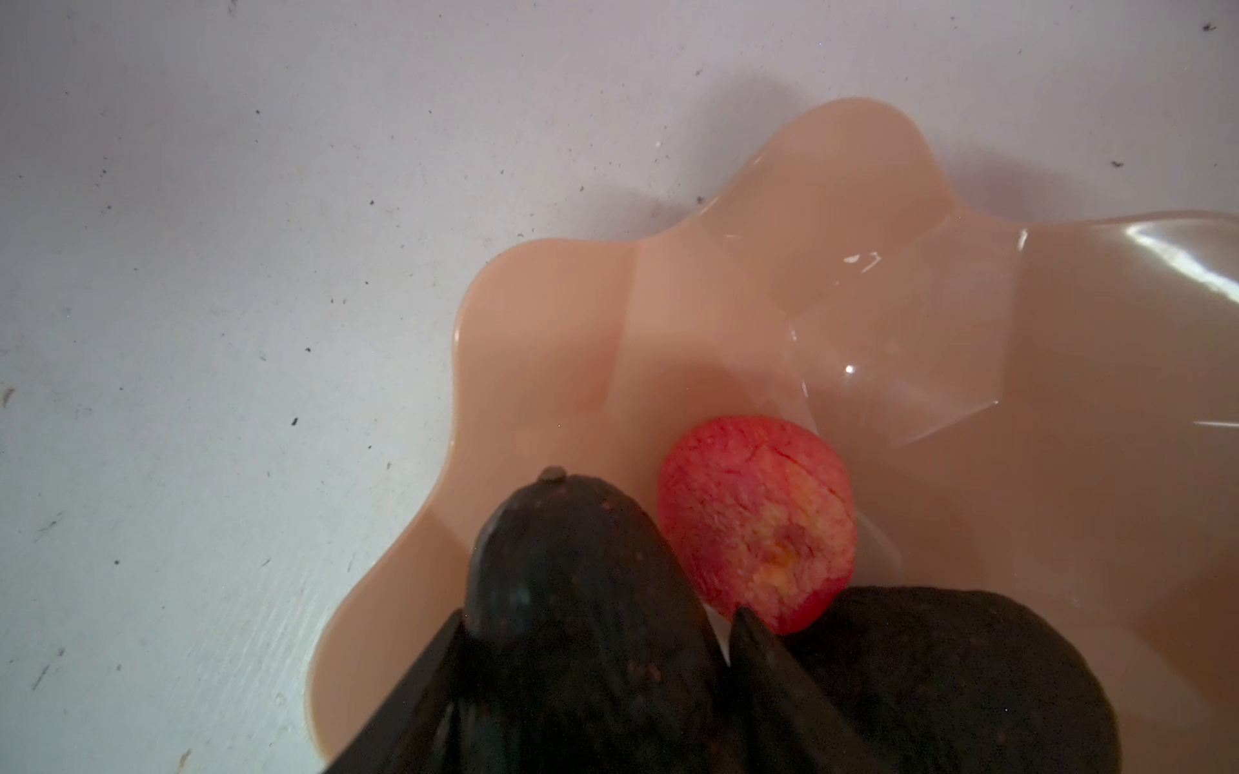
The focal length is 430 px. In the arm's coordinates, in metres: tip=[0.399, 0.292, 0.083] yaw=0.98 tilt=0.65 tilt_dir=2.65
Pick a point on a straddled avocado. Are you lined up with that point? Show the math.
Straddled avocado: at (571, 570)
Spot straight below the gripper: (591, 632)
Gap right in the image ≈ -0.003 m
Gap up in the image ≈ 0.016 m
Image right, in the arm's axes = (cos(yaw), sin(yaw)) = (cos(0.98), sin(0.98)) = (0.557, 0.830)
Image up, in the arm's axes = (-sin(yaw), cos(yaw)) = (-0.830, 0.557)
Move = gap right * image right + gap up * image up = -0.003 * (0.557, 0.830) + 0.016 * (-0.830, 0.557) = (-0.015, 0.006) m
Target = tip + move = (0.399, 0.292) + (-0.015, 0.006) = (0.384, 0.298) m
Distance to move = sqrt((-0.015)^2 + 0.006^2) = 0.016 m
Lined up (within 0.02 m)? 0.016 < 0.02, so yes
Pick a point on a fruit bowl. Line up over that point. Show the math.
Fruit bowl: at (538, 322)
Spot straight below the gripper: (591, 632)
Gap right in the image ≈ -0.015 m
Gap up in the image ≈ 0.069 m
Image right, in the arm's axes = (cos(yaw), sin(yaw)) = (cos(0.98), sin(0.98)) = (0.557, 0.830)
Image up, in the arm's axes = (-sin(yaw), cos(yaw)) = (-0.830, 0.557)
Move = gap right * image right + gap up * image up = -0.015 * (0.557, 0.830) + 0.069 * (-0.830, 0.557) = (-0.066, 0.026) m
Target = tip + move = (0.399, 0.292) + (-0.066, 0.026) = (0.333, 0.318) m
Distance to move = sqrt((-0.066)^2 + 0.026^2) = 0.071 m
Already lined up (within 0.02 m)? 0.071 >= 0.02, so no
